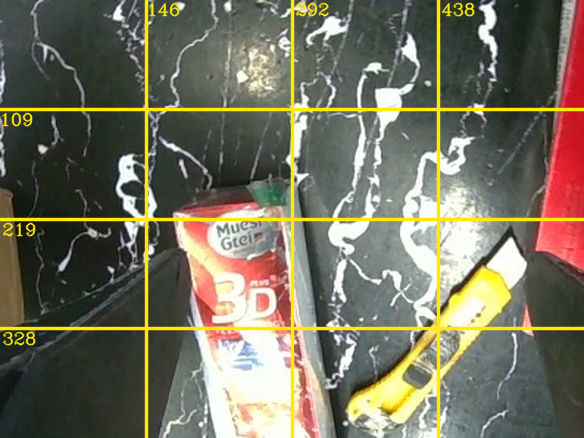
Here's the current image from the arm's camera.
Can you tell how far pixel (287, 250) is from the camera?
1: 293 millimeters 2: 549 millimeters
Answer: 1
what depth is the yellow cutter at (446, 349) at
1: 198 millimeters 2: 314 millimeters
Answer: 2
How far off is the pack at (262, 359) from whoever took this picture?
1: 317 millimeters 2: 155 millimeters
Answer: 1
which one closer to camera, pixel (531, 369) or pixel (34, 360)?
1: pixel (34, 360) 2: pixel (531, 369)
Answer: 1
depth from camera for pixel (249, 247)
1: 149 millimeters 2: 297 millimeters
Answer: 2
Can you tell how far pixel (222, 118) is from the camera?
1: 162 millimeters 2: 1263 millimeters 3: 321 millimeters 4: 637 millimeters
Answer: 3
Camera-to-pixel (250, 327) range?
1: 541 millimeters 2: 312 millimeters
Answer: 2
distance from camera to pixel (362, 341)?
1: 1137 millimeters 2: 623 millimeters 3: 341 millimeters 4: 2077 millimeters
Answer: 3
